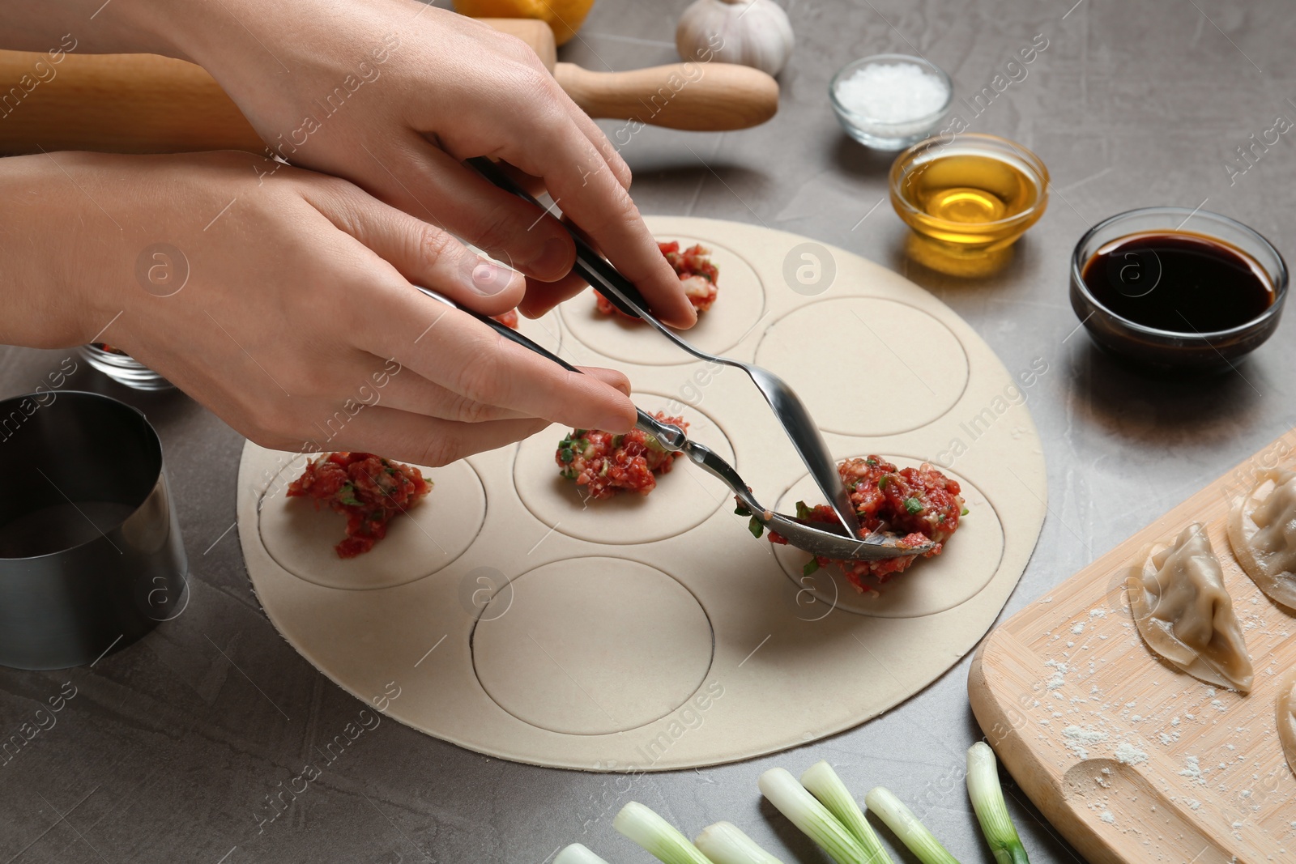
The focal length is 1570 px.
How far away from the viewer does the small glass bowl of salt near (891, 100) sit?
Answer:
73.7 centimetres
If I'm looking through this camera, how far away is the folded gyoza dumpling near (1190, 610)?
Answer:
51.7 centimetres
Work out how far pixel (1008, 561) is from the camera's viewpoint.
Answer:
55.9 centimetres
Could you estimate how far the glass bowl of soy sauce near (1177, 287) is from the camera?
Answer:
61.8 centimetres
